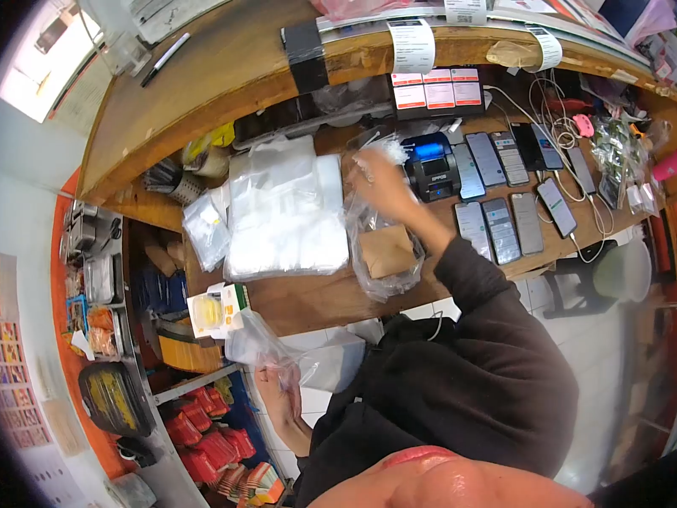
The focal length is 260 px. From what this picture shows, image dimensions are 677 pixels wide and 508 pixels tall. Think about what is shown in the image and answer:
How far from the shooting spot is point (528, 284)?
3.949 feet

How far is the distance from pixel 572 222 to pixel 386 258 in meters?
0.560

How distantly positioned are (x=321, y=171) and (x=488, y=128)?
495mm

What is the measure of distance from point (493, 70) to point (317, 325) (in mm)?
983

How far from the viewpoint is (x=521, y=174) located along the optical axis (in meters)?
0.561

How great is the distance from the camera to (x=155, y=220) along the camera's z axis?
0.634 meters

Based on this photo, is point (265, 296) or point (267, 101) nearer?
point (267, 101)

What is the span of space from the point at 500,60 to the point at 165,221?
90.8 centimetres

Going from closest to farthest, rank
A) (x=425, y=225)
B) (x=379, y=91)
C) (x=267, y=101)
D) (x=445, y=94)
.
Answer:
(x=267, y=101), (x=425, y=225), (x=445, y=94), (x=379, y=91)

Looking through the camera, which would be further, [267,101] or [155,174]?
[155,174]

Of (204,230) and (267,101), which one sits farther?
(204,230)

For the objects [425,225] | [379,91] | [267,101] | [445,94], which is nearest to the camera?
[267,101]

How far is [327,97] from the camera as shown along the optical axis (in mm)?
603

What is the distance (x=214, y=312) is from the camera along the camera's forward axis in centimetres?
56.9

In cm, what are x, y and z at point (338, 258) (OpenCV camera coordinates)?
(0.0, 1.1, 62.6)

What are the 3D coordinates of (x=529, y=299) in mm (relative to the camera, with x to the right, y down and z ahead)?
(1067, 268, 1169)

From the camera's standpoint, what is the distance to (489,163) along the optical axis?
581 millimetres

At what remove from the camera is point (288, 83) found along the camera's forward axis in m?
0.297

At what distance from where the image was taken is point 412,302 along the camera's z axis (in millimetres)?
586

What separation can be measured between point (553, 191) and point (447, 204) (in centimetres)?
34.6

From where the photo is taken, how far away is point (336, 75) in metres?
0.302

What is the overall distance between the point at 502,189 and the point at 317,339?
1.969 feet

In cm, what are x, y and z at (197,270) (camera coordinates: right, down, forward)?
(-42.4, 5.1, 70.0)
